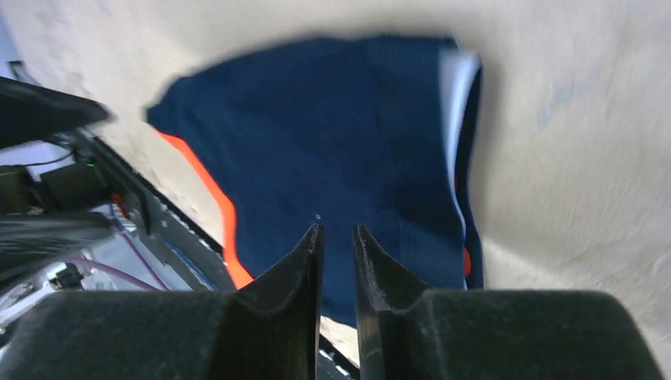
The fabric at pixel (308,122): left or right of the hand?
left
How much more forward travel do the fingers need to be level with the fabric?
58 millimeters
